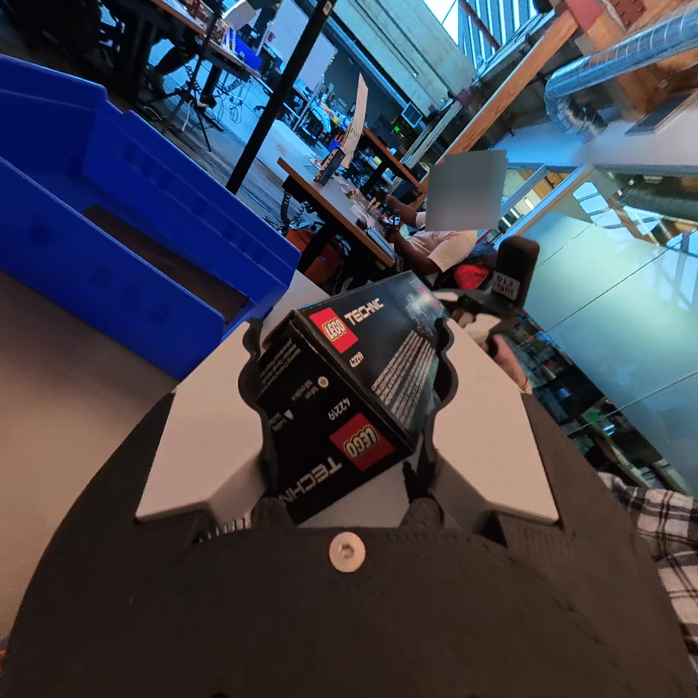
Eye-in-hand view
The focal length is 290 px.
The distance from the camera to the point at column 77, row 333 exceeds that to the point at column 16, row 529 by 8.5 centimetres.
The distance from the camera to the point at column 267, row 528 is 5.5 centimetres.
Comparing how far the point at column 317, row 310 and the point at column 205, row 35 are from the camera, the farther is the point at column 205, row 35.
